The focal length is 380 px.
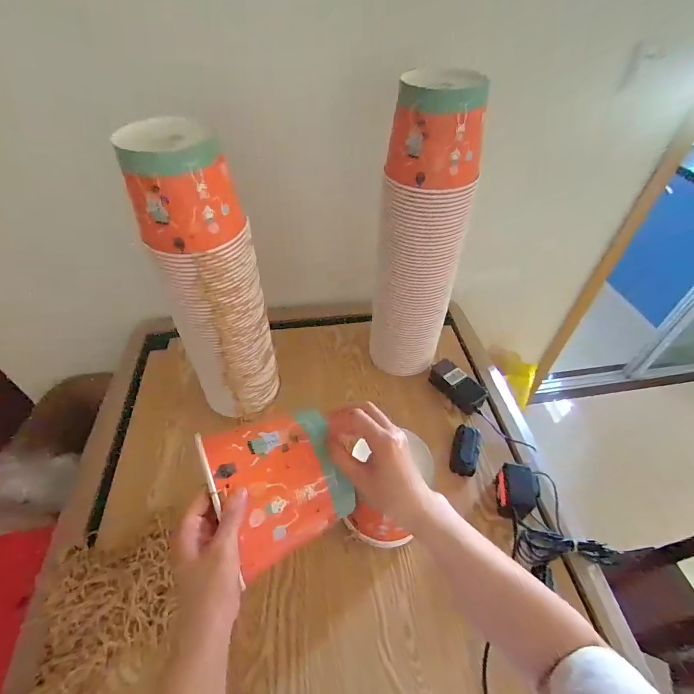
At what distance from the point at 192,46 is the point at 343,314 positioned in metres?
0.63

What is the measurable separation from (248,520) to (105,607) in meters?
0.40

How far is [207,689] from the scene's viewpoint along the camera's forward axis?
0.29 meters

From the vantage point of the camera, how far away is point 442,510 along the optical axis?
36.6cm

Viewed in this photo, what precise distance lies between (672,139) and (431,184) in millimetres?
797

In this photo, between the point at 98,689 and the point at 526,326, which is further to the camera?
the point at 526,326

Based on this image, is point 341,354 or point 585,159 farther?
point 585,159

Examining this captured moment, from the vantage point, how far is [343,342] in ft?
3.13

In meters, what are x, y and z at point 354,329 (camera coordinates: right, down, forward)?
(0.020, -0.046, 0.977)

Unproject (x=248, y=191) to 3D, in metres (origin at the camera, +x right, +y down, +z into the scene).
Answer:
(-0.230, -0.362, 0.882)

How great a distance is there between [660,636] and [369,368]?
1018 mm

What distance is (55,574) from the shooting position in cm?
56.9

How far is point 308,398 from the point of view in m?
0.87

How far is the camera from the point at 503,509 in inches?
26.45

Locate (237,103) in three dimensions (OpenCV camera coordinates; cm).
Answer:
(-23.4, -52.2, 81.0)

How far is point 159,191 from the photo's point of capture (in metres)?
0.47

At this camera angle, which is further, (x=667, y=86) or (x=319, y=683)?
(x=667, y=86)

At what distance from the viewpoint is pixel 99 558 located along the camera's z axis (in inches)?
23.98

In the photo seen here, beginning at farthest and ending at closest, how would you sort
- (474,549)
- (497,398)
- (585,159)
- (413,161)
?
(585,159), (497,398), (413,161), (474,549)

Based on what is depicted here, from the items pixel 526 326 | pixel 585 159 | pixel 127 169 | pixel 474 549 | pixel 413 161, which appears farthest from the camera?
pixel 526 326

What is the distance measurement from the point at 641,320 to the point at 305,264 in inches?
73.46

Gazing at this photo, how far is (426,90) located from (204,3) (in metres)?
0.52

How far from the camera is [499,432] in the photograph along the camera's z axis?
0.79 metres
